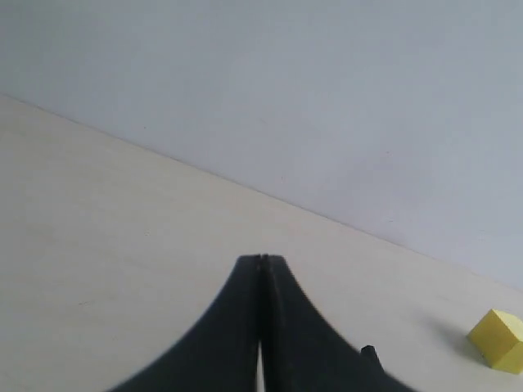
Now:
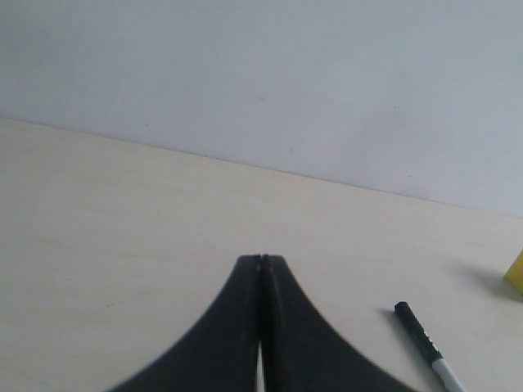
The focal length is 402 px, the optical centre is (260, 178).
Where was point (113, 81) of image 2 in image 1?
[120, 78]
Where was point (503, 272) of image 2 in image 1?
[467, 331]
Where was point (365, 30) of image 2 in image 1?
[372, 75]
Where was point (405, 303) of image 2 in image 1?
[372, 347]
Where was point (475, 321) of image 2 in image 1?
[435, 375]
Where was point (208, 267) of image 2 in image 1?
[184, 280]
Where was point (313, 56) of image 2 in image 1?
[319, 90]
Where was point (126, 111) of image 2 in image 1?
[127, 109]
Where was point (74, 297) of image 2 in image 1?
[46, 290]
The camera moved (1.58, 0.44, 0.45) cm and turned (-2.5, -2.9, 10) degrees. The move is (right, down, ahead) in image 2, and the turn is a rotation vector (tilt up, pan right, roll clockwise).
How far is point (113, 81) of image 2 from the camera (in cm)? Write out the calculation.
In image 1: (120, 78)
Lens distortion: small
Without the rotation = (120, 78) rotated by (2.5, 2.9, -10) degrees = (124, 85)
Parallax in x = 124 - 113 = 11 px
Pixels from centre = 124 - 260 = -136 px
Depth = (focal length * move right - pixels from centre * move ahead) / parallax = (402 * 1.58 - (-136) * 0.45) / 11 = (635.16 - (-61.2)) / 11 = 696.36 / 11 = 63.3 cm
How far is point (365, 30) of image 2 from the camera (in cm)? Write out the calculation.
In image 1: (372, 75)
Lens distortion: small
Without the rotation = (372, 75) rotated by (2.5, 2.9, -10) degrees = (374, 34)
Parallax in x = 374 - 365 = 9 px, too small to triangulate
Depth ~ 63.0 cm
